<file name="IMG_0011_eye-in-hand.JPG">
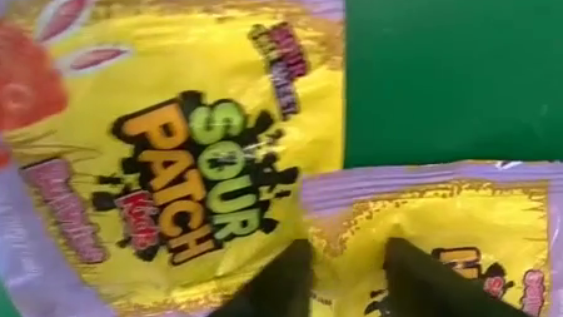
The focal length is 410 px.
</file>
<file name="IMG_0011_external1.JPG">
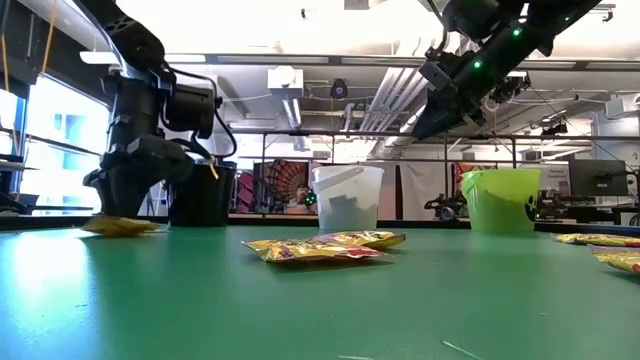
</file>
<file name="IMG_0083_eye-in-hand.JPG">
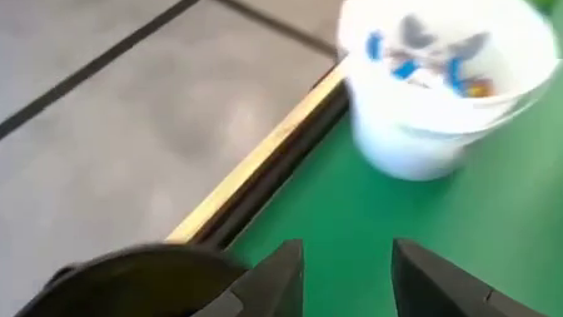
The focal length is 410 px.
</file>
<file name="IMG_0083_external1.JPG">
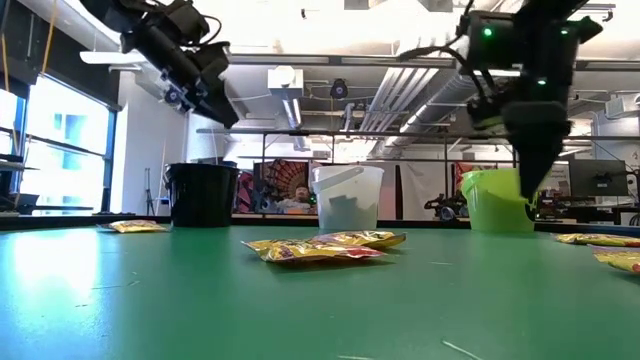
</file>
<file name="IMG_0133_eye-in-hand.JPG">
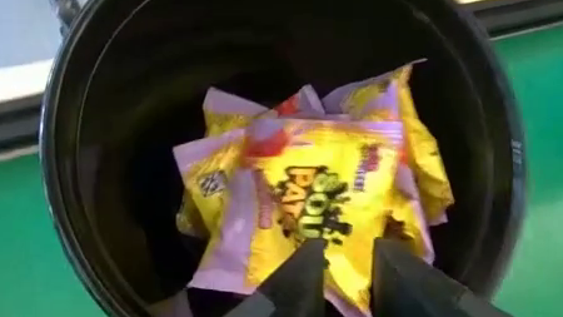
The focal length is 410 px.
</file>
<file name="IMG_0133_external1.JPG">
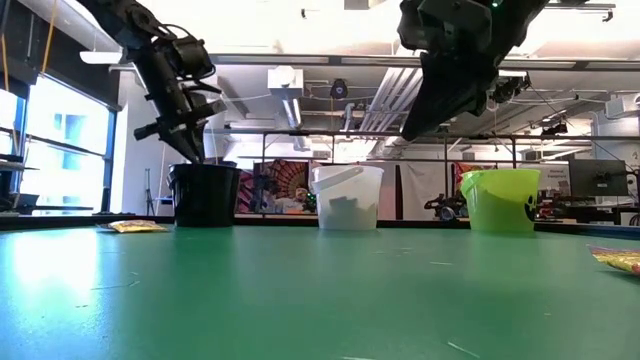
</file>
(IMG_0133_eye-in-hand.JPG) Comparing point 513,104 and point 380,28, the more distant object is point 380,28.
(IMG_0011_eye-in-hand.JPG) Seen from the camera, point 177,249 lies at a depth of 0.090 metres.
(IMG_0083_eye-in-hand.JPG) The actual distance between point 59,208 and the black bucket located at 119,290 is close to 1.326 metres.
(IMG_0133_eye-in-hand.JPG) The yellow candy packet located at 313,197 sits 0.142 metres from the camera.
